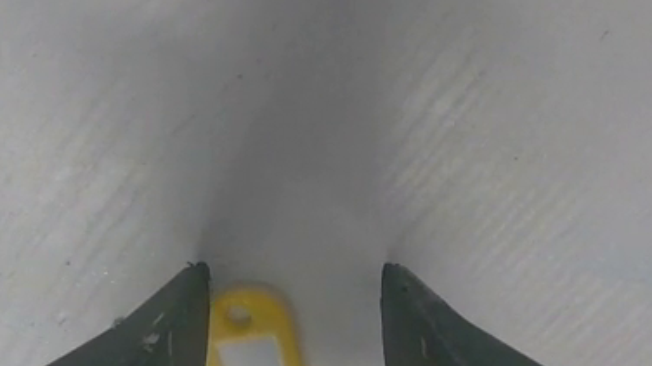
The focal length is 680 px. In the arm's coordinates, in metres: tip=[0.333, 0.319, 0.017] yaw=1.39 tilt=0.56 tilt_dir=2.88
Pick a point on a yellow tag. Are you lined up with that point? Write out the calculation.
Yellow tag: at (247, 313)
Where the gripper would land: (293, 272)
Error right in the picture ~ -0.010 m
Error up in the picture ~ -0.010 m
Picture right, in the arm's axes = (cos(yaw), sin(yaw)) = (cos(1.39), sin(1.39)) = (0.180, 0.984)
Picture up, in the arm's axes = (-sin(yaw), cos(yaw)) = (-0.984, 0.180)
Move = error right * picture right + error up * picture up = -0.010 * (0.180, 0.984) + (-0.010) * (-0.984, 0.180) = (0.008, -0.012) m
Target = tip + move = (0.333, 0.319) + (0.008, -0.012) = (0.341, 0.307) m
Distance to move = sqrt(0.008**2 + (-0.012)**2) = 0.014 m
Lined up (within 0.02 m)? 0.014 < 0.02, so yes
